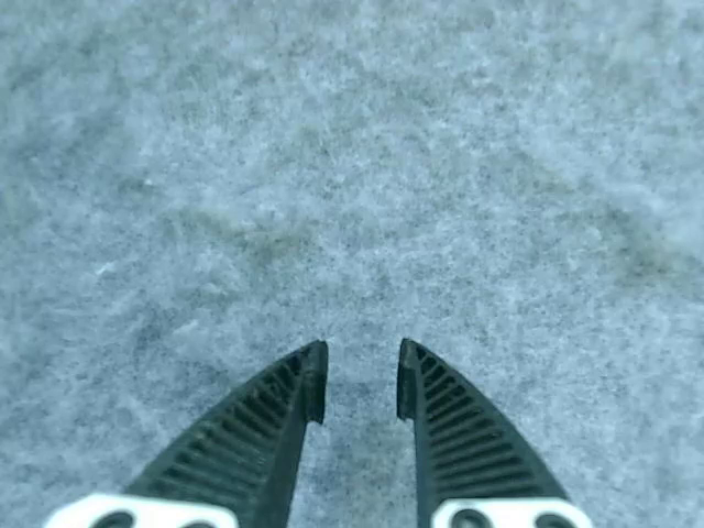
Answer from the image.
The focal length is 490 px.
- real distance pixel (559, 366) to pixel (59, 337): 13.8 cm
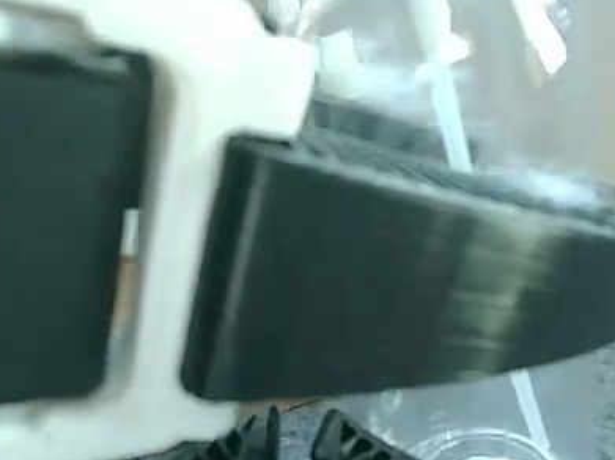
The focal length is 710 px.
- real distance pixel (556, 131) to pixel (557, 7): 7.4 cm
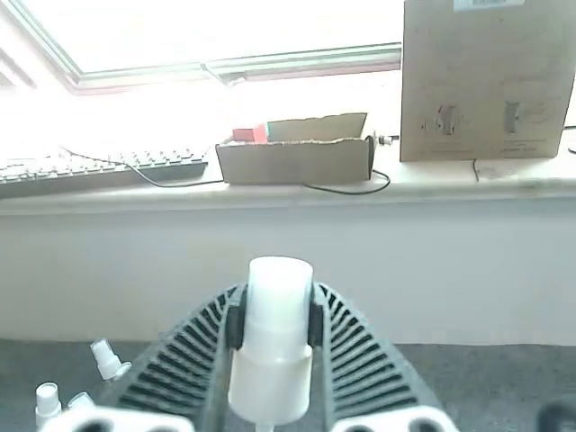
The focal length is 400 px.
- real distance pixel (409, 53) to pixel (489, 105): 12.5 cm
